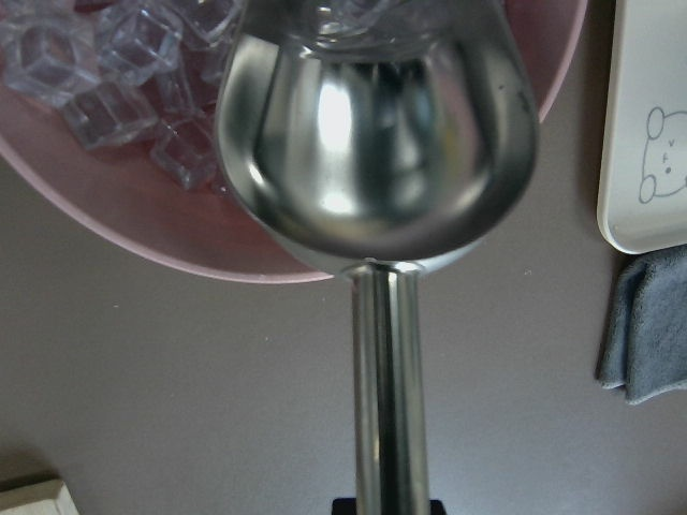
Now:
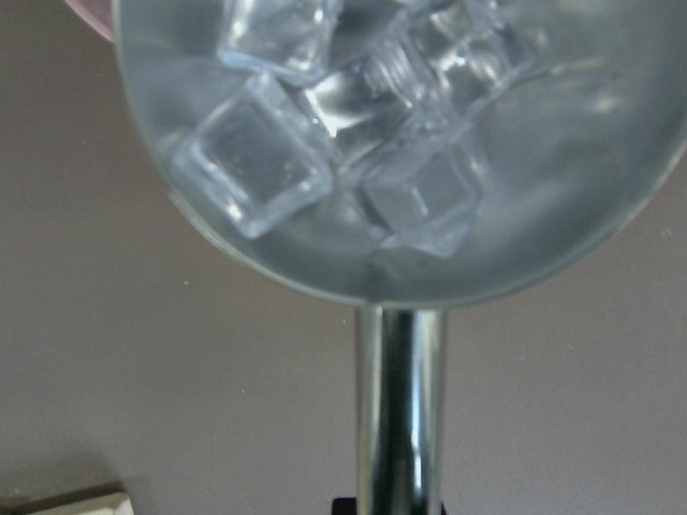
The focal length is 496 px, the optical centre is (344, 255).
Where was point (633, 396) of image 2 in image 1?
[479, 371]
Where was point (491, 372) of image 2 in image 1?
hidden
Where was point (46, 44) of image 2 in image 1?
out of view
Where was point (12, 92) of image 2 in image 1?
out of view
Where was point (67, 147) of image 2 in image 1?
out of view
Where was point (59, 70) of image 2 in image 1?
out of view
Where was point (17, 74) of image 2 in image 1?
out of view
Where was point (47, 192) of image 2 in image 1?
out of view
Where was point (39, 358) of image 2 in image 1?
out of view
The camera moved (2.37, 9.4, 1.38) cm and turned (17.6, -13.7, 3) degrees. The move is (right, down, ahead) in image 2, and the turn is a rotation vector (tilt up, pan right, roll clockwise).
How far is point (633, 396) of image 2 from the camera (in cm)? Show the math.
Match in image 1: (479, 371)
Lens distortion: small
Corrected for the turn = (479, 371) rotated by (-17.6, 13.7, -3) degrees = (662, 563)
Shift in y = 563 - 396 = 167 px
Pixels from centre = 563 - 255 = 308 px
Depth = (focal length * move down - pixels from centre * move ahead) / shift = (496 * 9.4 - 308 * 1.38) / 167 = (4662.4 - 425.04) / 167 = 4237.36 / 167 = 25.4 cm
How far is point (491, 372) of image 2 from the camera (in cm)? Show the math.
Match in image 1: hidden, so can't triangulate
Depth by eye ≈ 25.3 cm
